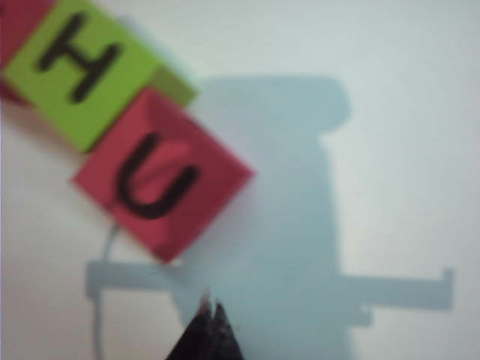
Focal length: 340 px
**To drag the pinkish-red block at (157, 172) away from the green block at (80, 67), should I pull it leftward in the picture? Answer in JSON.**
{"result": "no"}

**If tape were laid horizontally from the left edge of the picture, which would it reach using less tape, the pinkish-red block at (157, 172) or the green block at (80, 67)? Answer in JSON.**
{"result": "the green block"}

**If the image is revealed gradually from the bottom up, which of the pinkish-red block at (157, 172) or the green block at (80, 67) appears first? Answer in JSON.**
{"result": "the pinkish-red block"}

